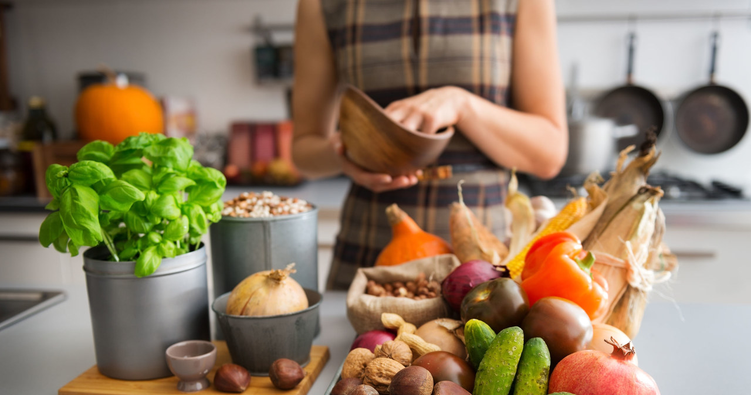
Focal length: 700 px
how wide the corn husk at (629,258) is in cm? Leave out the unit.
10.2

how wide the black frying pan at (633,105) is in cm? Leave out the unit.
22.3

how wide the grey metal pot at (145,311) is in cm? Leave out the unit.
16.7

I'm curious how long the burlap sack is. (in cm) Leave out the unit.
15.2

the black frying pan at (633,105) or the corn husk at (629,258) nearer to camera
corn husk

